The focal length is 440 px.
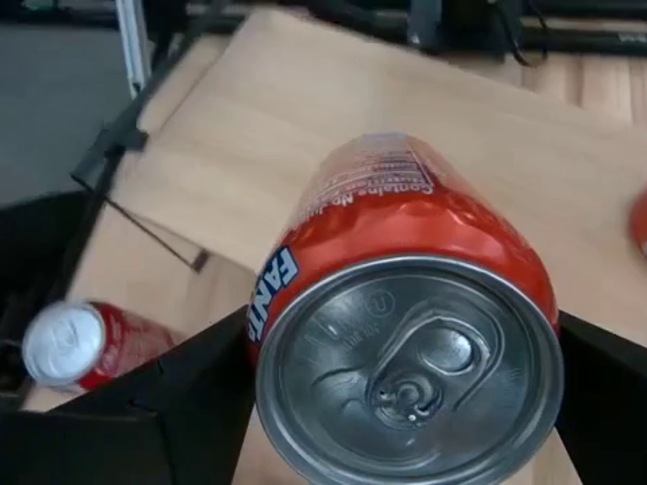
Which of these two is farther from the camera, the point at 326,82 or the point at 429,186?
the point at 326,82

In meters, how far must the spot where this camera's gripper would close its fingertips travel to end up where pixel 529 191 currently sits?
0.197

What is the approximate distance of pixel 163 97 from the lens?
53.4 centimetres

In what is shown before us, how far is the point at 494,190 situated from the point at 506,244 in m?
0.216

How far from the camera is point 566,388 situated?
8.3 cm

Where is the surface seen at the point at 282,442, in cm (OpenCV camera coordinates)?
(-0.7, 3.5, 7.6)

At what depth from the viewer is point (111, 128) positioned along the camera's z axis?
1.697ft

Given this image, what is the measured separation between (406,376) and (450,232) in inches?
0.99

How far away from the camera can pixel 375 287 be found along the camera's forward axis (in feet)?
0.220

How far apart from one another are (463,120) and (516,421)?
0.829 ft

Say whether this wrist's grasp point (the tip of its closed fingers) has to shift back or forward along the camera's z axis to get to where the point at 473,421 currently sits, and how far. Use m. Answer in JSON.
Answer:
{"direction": "back", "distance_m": 0.034}

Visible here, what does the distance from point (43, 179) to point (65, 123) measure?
3.04 inches

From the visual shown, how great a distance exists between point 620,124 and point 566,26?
283mm

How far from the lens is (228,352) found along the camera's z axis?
0.083 m

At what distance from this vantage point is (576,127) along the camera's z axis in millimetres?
276

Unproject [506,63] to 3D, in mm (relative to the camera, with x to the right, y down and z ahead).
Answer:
(209, -204, 480)

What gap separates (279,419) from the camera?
0.076 m

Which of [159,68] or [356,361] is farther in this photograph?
[159,68]

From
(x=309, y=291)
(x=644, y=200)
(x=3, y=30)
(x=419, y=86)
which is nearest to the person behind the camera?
(x=309, y=291)

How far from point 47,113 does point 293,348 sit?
60.0 centimetres

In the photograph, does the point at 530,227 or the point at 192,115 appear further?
the point at 192,115

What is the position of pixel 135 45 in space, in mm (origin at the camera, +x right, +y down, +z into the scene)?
(-202, -214, 489)

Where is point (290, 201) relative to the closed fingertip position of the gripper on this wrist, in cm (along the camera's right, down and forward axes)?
(-4.0, -4.5, 17.8)

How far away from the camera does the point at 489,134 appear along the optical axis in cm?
28.3

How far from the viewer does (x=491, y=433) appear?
2.91 inches

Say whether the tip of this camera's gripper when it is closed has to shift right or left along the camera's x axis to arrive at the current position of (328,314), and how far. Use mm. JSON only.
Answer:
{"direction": "left", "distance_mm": 19}

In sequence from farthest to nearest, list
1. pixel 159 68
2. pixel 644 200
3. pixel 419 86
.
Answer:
pixel 159 68, pixel 419 86, pixel 644 200
